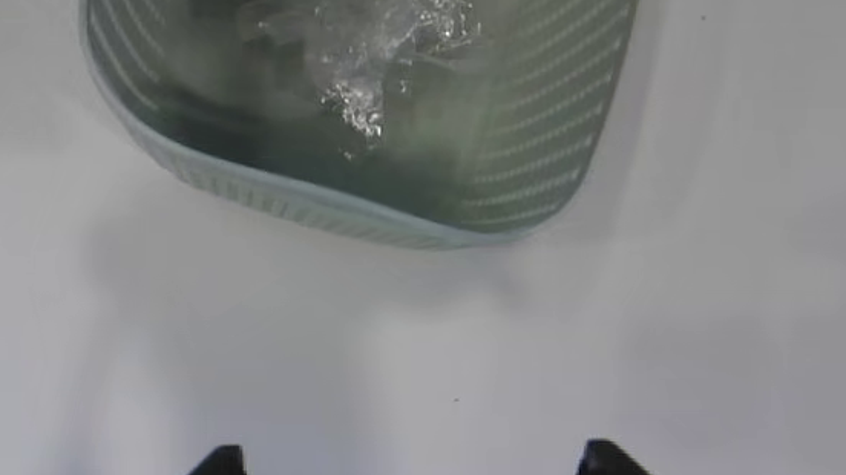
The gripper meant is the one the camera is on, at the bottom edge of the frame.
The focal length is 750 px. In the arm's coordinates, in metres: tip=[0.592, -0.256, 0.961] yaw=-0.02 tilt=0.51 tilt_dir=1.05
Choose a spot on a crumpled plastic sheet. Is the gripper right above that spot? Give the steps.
Crumpled plastic sheet: at (368, 46)
Going straight down, the gripper lands at: (281, 380)
Offset right in the image ~ 0.027 m
Offset up in the image ~ 0.120 m
Image right, in the arm's axes = (cos(yaw), sin(yaw)) = (cos(-0.02), sin(-0.02)) = (1.000, -0.020)
Image up, in the arm's axes = (-sin(yaw), cos(yaw)) = (0.020, 1.000)
Move = offset right * image right + offset up * image up = 0.027 * (1.000, -0.020) + 0.120 * (0.020, 1.000) = (0.029, 0.119) m
New position = tip + move = (0.592, -0.256) + (0.029, 0.119) = (0.621, -0.137) m
Distance to move = sqrt(0.029**2 + 0.119**2) = 0.122 m
Lined up (within 0.02 m)? 0.122 >= 0.02, so no
